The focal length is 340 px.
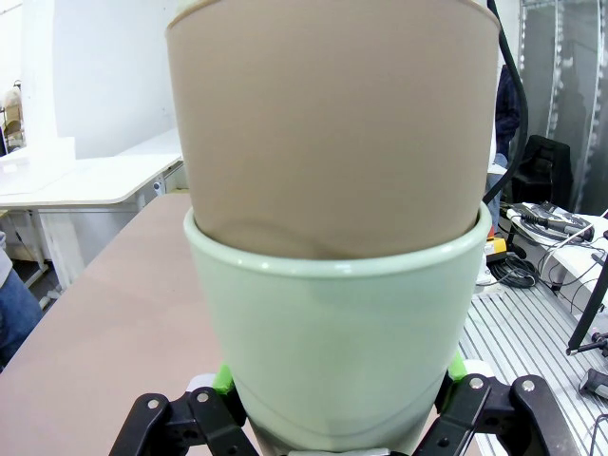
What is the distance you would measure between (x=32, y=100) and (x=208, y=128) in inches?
82.22

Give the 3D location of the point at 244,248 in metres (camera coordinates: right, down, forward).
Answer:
(-0.014, 0.001, 0.070)

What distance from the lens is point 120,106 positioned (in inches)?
83.57

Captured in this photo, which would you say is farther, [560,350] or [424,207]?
[560,350]

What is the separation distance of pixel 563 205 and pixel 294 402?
9.676ft

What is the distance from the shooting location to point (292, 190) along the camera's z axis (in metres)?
0.061

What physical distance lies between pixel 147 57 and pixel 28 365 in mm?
2949

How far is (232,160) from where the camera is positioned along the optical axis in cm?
6.3

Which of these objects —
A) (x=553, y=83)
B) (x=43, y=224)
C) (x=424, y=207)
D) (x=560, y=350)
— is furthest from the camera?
(x=553, y=83)

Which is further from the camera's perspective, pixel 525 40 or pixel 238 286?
pixel 525 40

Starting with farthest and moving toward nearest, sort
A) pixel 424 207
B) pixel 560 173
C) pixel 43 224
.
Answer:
pixel 560 173 → pixel 43 224 → pixel 424 207

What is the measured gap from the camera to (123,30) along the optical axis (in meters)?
1.942

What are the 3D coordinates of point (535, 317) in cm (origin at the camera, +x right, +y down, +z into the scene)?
(53.5, 17.3, 69.2)

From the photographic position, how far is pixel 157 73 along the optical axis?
2694 millimetres

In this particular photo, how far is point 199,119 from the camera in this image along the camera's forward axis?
63 millimetres

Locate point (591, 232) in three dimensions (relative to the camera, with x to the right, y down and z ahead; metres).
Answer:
(0.879, -0.042, 0.830)

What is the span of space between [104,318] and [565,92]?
358.0cm

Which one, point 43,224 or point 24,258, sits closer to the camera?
point 43,224

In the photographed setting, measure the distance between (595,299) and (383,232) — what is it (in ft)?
1.838

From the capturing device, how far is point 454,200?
2.58 inches

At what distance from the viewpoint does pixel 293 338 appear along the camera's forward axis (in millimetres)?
71

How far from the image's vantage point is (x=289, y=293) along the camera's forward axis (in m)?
0.066

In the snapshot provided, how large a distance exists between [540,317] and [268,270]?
2.799ft
